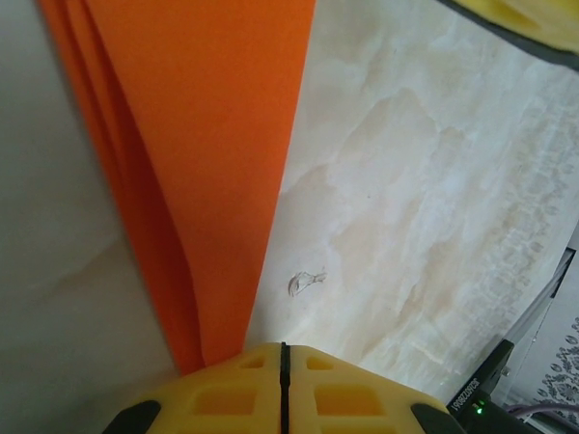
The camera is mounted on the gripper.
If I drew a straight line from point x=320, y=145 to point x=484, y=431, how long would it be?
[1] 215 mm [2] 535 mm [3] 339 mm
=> 3
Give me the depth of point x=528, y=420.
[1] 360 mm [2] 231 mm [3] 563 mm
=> 3
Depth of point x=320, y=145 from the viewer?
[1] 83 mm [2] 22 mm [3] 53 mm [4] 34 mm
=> 1
